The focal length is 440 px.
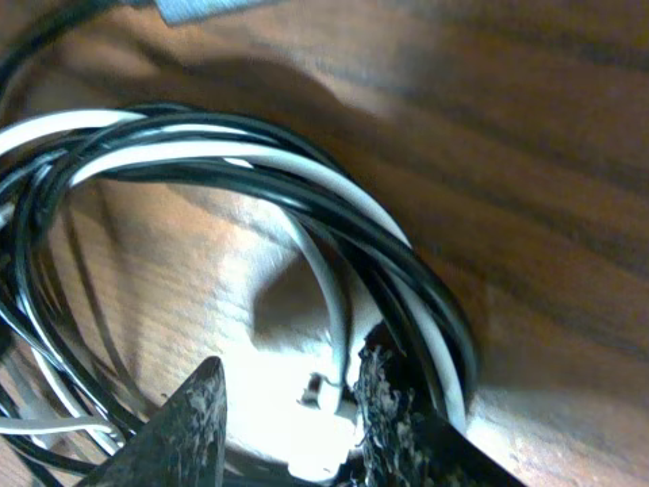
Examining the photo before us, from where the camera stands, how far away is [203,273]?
0.328 ft

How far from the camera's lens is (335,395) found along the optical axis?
0.098 metres

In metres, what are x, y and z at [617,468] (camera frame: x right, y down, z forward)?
(0.054, 0.042, 0.086)

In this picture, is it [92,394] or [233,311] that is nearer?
[233,311]

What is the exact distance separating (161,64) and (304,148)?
0.113 feet

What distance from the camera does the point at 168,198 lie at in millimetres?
94

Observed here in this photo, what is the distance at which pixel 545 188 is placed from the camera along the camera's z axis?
0.071m

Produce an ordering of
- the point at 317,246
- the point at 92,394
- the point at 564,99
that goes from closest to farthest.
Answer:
the point at 564,99 → the point at 317,246 → the point at 92,394

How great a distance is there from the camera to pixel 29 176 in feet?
0.323

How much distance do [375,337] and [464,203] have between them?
3.3 centimetres

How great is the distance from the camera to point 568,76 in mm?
65

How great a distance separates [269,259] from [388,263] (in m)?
0.026

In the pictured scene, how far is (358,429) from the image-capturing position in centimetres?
10.0

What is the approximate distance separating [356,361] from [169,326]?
4.9 centimetres

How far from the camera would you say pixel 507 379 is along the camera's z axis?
0.282 feet

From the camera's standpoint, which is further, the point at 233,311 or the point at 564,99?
the point at 233,311

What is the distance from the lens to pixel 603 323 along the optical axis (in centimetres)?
7.7

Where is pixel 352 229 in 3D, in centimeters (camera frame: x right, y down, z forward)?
(0.5, -0.2, 7.7)

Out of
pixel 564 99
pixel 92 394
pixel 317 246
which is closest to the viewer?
pixel 564 99

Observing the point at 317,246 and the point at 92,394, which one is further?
the point at 92,394

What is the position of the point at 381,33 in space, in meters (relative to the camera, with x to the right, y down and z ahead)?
(0.009, -0.033, 0.070)

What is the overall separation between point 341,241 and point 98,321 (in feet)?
0.264

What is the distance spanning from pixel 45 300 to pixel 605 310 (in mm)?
137
